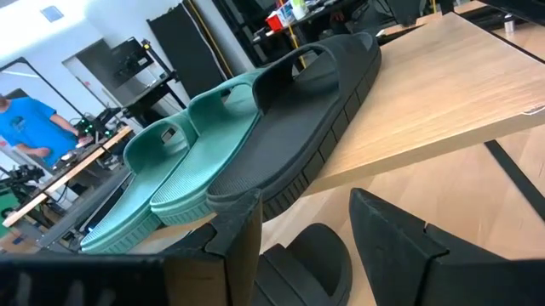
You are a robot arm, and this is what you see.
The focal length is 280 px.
Should the gripper translate right or left in the image frame to increase separation from the teal slide @ 224,120?
right
To put the teal slide @ 224,120 where the black slide @ 309,102 is, should it go right or left in the photo?
right
